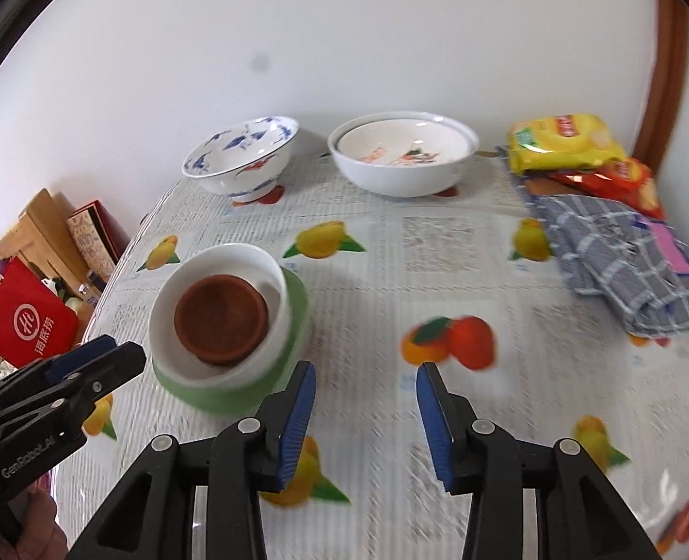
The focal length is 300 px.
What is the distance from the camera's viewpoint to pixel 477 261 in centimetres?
29.0

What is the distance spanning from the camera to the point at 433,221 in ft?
1.084

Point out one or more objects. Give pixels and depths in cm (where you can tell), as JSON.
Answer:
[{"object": "yellow snack bag", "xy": [564, 143], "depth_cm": 30.0}, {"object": "red packet", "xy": [27, 323]}]

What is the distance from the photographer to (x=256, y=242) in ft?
1.152

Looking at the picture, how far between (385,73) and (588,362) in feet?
1.533

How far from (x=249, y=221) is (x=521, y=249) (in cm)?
34.1

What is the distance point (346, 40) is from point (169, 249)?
1.323 ft

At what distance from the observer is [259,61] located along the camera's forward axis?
0.373m

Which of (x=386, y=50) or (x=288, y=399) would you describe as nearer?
(x=288, y=399)

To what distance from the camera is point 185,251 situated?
36.7 centimetres

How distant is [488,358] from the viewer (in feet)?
0.731

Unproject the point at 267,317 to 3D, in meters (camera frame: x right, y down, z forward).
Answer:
(-0.058, 0.028, 0.219)

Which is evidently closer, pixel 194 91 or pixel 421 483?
pixel 421 483

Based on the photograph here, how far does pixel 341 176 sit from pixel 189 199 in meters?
0.269

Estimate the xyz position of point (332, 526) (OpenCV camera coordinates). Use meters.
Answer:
(-0.012, 0.173, 0.158)

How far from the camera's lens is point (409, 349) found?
0.788ft

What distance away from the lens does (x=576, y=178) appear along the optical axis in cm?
32.4

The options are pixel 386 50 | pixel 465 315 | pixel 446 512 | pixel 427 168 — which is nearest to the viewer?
pixel 446 512
